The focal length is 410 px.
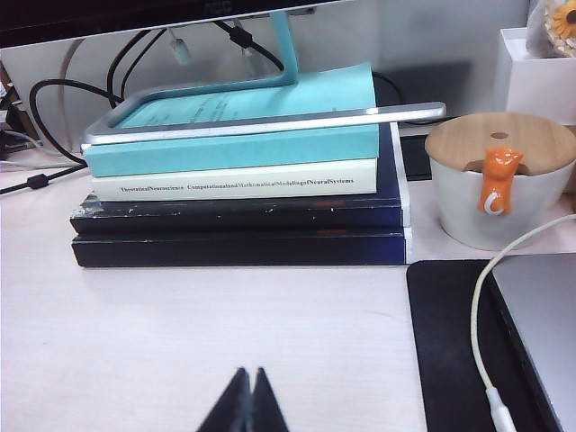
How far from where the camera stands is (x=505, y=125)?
0.33 m

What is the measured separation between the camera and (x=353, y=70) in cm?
45.9

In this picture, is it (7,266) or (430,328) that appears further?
(7,266)

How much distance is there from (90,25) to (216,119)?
0.13 m

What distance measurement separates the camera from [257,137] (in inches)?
13.40

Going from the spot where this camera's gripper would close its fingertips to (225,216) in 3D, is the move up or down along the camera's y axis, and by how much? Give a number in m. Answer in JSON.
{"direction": "up", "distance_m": 0.036}

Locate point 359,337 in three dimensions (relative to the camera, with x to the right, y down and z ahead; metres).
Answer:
(0.045, 0.083, 0.276)

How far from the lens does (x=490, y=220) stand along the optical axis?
12.14 inches

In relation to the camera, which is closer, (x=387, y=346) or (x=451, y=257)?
(x=387, y=346)

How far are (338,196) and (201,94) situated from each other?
0.22 m

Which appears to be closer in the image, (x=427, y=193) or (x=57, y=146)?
(x=427, y=193)

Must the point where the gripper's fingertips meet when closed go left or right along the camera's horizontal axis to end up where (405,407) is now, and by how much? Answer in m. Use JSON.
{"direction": "right", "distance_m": 0.072}

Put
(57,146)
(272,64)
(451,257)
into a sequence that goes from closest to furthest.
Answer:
1. (451,257)
2. (272,64)
3. (57,146)

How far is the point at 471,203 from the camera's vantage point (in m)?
0.30

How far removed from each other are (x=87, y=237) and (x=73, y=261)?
44mm

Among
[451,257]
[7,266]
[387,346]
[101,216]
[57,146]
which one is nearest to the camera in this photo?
[387,346]

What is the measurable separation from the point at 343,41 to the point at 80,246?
1.205 ft

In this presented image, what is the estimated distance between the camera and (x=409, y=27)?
0.47m

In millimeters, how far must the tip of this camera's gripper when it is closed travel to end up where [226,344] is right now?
201

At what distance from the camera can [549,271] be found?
27.2 cm

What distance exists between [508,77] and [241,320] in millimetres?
297

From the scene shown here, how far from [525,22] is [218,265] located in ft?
1.39

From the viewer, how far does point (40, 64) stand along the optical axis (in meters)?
0.57

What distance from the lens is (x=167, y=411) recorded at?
24.8 centimetres

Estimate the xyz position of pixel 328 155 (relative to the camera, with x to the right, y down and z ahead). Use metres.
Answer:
(0.029, -0.048, 0.333)

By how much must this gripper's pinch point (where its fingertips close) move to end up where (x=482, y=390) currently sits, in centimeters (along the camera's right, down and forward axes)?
(11.6, 6.2, 13.6)

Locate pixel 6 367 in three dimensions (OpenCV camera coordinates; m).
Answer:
(-0.204, 0.109, 0.291)
